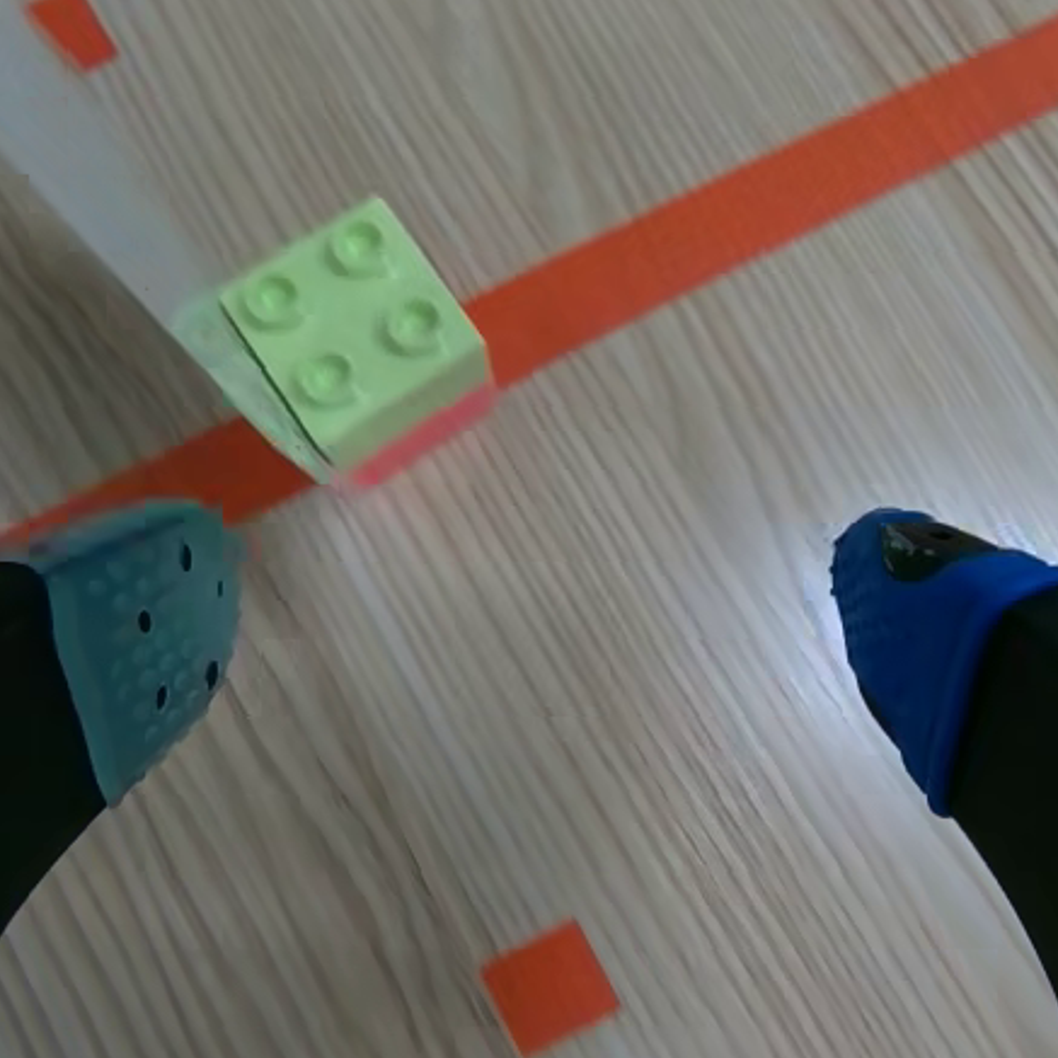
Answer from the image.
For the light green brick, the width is 3 centimeters.
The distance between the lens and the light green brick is 15 centimeters.
